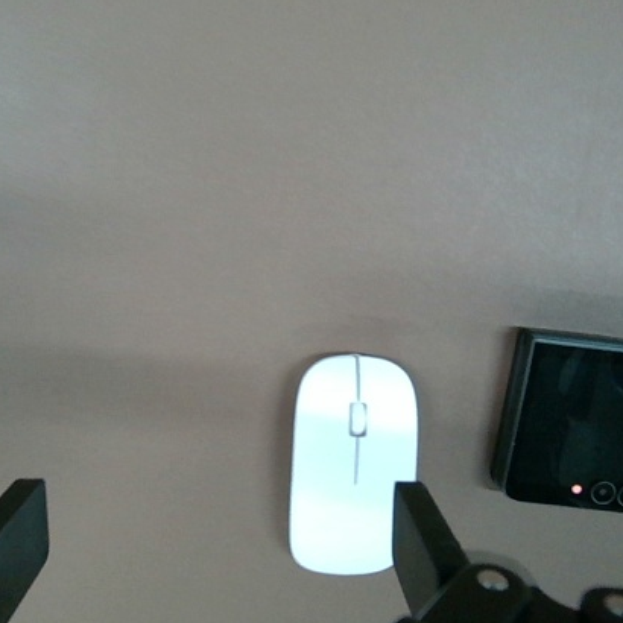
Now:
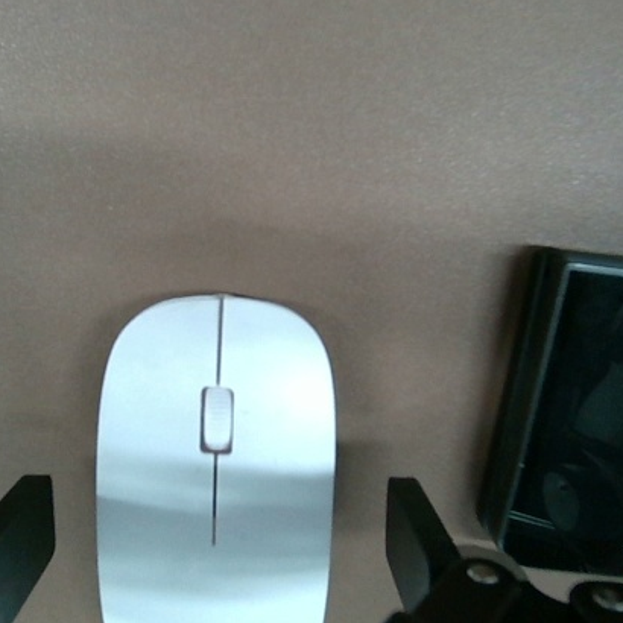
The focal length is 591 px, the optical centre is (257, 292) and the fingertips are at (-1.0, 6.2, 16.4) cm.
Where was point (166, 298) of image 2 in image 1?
[326, 356]
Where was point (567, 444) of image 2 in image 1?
[539, 433]
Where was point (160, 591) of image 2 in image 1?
[325, 509]
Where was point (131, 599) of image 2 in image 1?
[311, 510]
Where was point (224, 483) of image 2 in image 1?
[362, 452]
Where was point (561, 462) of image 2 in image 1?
[535, 443]
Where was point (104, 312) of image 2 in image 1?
[291, 362]
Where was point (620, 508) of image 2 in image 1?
[567, 467]
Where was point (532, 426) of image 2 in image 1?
[519, 423]
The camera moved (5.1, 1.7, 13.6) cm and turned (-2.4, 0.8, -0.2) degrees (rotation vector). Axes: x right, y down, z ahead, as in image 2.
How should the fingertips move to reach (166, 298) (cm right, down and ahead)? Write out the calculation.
Same point in image 1: (326, 356)
Lens distortion: small
Without the rotation = (326, 356) rotated by (2.4, -0.8, 0.2) degrees = (317, 331)
Disparity in x = 317 - 166 = 151 px
Pixels from centre = 317 - 257 = 60 px
Depth = (focal length · move right - pixels from centre · move ahead) / disparity = (591 · 5.1 - 60 · 13.6) / 151 = (3014.1 - 816) / 151 = 2198.1 / 151 = 14.6 cm
Right of the camera = (x - centre x) · depth / focal length = (166 - 257) · 14.6 / 591 = -2.2 cm
Down from the camera = (y - centre y) · depth / focal length = (298 - 292) · 14.6 / 591 = 0.1 cm
Offset = (right, down, depth) - fingertips = (-2.2, 0.1, 14.6) - (-1.0, 6.2, 16.4) = (-1.2, -6.1, -1.8) cm
Is that point where the fingertips would close? no
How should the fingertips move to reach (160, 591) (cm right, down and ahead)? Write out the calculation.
Same point in image 1: (325, 509)
Lens distortion: small
Without the rotation = (325, 509) rotated by (2.4, -0.8, 0.2) degrees = (315, 481)
Disparity in x = 315 - 160 = 155 px
Pixels from centre = 315 - 257 = 58 px
Depth = (focal length · move right - pixels from centre · move ahead) / disparity = (591 · 5.1 - 58 · 13.6) / 155 = (3014.1 - 788.8) / 155 = 2225.3 / 155 = 14.4 cm
Right of the camera = (x - centre x) · depth / focal length = (160 - 257) · 14.4 / 591 = -2.4 cm
Down from the camera = (y - centre y) · depth / focal length = (591 - 292) · 14.4 / 591 = 7.3 cm
Offset = (right, down, depth) - fingertips = (-2.4, 7.3, 14.4) - (-1.0, 6.2, 16.4) = (-1.4, 1.1, -2.0) cm
Is that point where the fingertips would close? yes
